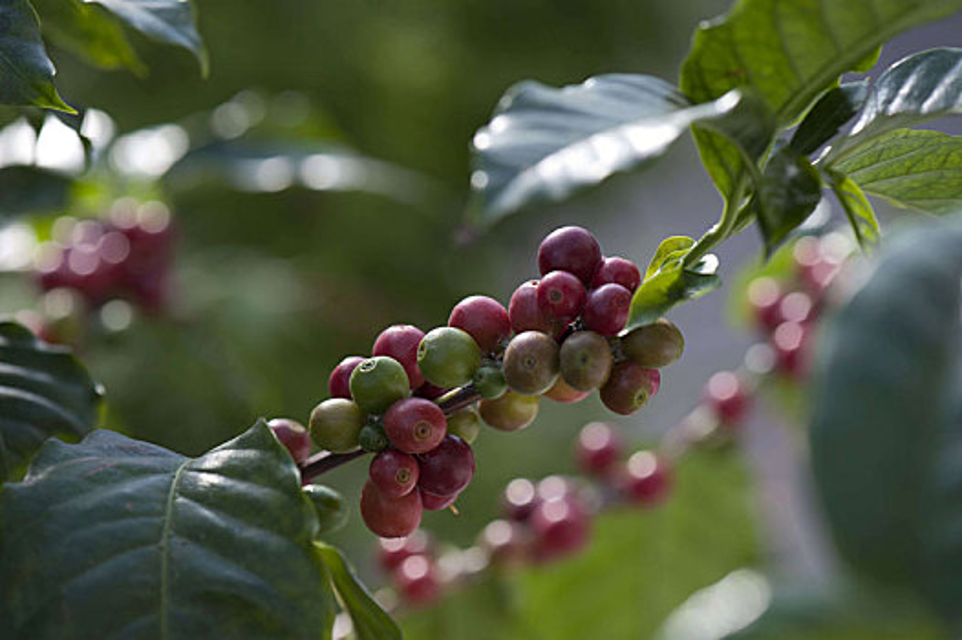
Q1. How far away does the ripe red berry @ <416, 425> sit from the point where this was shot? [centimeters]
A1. 31.9

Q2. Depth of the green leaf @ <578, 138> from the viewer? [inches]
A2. 12.9

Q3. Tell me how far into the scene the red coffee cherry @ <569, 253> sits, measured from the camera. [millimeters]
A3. 338

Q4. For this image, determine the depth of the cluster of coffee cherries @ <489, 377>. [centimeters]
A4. 32.4

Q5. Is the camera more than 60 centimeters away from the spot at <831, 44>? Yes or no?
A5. No

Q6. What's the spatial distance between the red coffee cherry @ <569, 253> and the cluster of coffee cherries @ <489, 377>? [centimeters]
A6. 3.6

